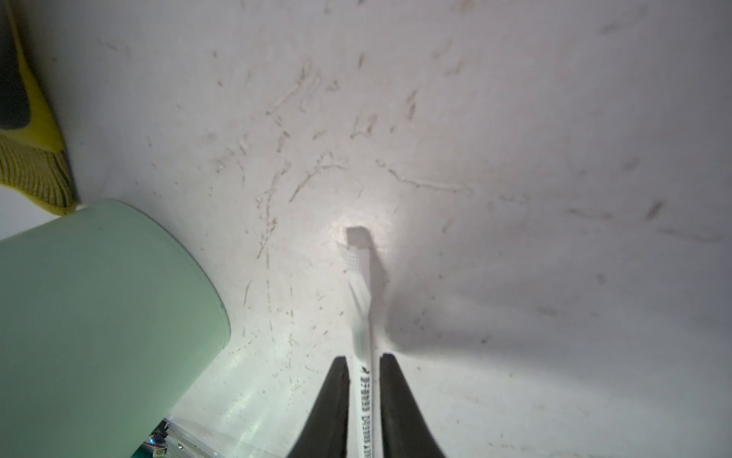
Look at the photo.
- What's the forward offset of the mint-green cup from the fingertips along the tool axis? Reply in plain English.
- Close to 10mm.
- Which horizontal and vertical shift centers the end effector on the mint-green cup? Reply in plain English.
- Move 98mm left and 7mm up to align with the mint-green cup.
